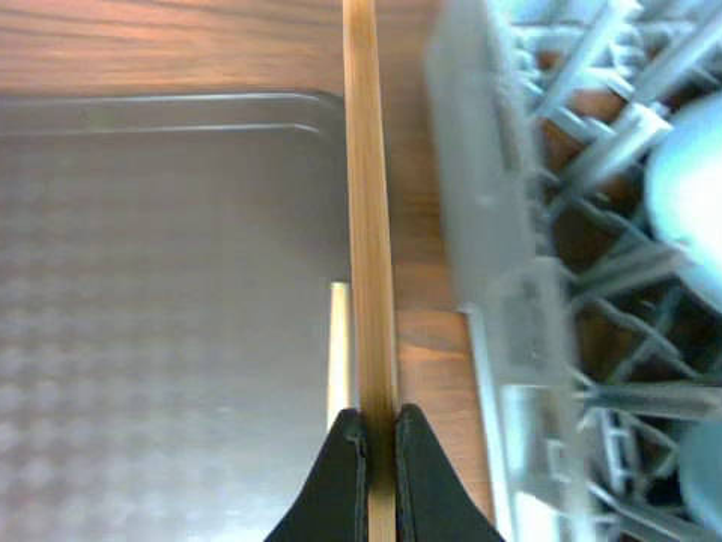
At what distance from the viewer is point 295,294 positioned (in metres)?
0.25

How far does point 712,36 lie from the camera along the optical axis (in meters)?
0.21

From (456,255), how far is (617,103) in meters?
0.13

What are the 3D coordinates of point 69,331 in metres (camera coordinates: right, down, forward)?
(-0.143, 0.030, 0.247)

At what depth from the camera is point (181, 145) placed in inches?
10.63

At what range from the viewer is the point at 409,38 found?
0.29 metres

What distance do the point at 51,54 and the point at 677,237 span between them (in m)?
0.34

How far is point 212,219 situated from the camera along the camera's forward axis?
26.1 centimetres

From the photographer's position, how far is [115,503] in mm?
230

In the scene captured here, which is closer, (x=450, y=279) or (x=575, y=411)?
(x=575, y=411)

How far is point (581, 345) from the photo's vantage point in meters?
0.25

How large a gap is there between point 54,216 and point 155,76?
3.74 inches

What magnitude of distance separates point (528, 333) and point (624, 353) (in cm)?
8.4

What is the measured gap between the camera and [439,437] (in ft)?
0.79

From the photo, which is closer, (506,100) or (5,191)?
(506,100)

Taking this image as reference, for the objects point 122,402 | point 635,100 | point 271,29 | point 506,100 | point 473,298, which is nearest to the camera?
point 506,100

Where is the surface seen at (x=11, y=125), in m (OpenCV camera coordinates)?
(-0.188, -0.078, 0.271)
